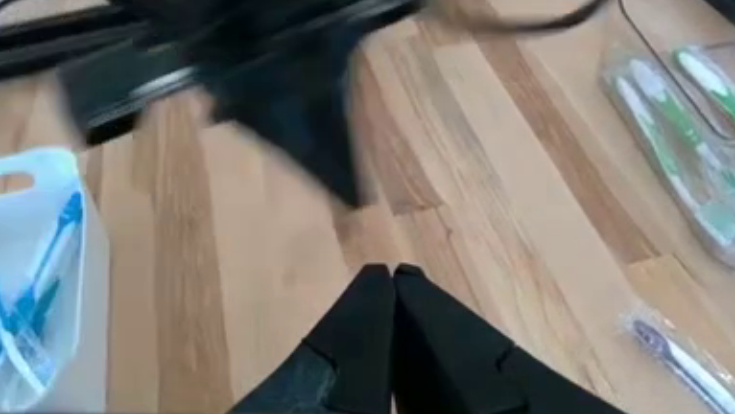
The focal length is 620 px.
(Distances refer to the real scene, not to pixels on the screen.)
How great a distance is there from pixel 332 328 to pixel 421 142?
17.21 inches

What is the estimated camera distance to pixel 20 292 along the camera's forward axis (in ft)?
1.345

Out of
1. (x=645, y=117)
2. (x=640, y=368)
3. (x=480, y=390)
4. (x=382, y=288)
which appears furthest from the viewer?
(x=645, y=117)

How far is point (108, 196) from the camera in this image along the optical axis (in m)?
0.494

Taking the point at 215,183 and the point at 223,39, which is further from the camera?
the point at 215,183

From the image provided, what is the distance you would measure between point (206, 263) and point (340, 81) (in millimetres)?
239

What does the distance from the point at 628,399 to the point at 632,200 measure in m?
0.153

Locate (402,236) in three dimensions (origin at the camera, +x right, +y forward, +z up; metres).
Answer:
(0.024, 0.449, -0.021)

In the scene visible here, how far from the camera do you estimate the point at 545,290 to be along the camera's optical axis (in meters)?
0.413

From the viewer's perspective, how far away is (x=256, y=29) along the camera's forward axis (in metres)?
0.229

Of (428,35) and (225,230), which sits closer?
(225,230)

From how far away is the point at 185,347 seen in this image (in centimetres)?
40.1

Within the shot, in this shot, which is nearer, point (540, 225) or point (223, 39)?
point (223, 39)

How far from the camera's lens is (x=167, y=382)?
0.386m

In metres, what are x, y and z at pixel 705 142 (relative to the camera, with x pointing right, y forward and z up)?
(0.248, 0.470, 0.048)

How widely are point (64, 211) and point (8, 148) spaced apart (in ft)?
0.573

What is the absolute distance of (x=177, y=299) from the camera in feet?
1.395

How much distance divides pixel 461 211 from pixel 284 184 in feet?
0.453

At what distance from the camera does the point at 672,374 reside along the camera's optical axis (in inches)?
14.64

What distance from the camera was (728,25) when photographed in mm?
576

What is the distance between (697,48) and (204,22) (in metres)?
0.482

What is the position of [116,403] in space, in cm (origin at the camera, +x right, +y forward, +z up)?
(-15.6, 37.9, -12.1)

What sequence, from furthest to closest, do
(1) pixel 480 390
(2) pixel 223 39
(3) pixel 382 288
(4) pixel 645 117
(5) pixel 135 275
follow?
(4) pixel 645 117 > (5) pixel 135 275 > (2) pixel 223 39 > (3) pixel 382 288 > (1) pixel 480 390
